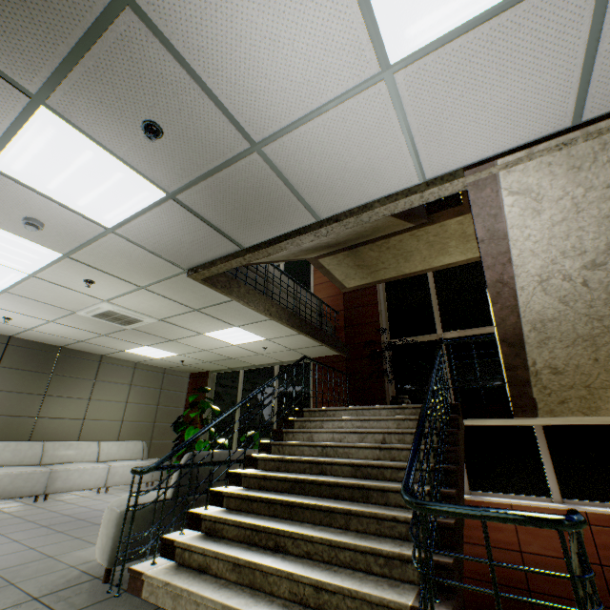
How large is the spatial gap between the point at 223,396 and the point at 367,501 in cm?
766

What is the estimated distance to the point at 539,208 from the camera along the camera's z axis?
2424 mm

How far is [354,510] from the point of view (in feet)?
9.07

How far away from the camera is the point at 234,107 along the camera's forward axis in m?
2.01

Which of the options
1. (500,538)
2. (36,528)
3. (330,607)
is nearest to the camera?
(330,607)

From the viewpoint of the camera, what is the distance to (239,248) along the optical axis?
3533 millimetres

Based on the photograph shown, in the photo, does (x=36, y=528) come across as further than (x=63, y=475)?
No

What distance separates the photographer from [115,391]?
28.2ft

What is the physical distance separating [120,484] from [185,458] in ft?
17.8

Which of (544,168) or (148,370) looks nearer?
(544,168)

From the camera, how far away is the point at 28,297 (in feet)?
16.3

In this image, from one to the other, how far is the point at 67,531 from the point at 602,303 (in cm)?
706

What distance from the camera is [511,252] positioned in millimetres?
2680

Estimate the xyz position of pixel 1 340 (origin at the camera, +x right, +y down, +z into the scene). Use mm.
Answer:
(-6753, 795, 6785)

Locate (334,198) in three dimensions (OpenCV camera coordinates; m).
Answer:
(0.26, -0.97, 2.77)

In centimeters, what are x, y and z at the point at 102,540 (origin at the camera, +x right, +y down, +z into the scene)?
(-202, 235, 304)

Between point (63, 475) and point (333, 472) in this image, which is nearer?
point (333, 472)

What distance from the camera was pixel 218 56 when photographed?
175 centimetres

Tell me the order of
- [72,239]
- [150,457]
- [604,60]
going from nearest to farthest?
[604,60] < [72,239] < [150,457]

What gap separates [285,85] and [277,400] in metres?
8.02

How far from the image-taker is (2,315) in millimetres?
5727

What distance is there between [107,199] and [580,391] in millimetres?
5222

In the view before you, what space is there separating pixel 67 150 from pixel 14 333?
6584 millimetres
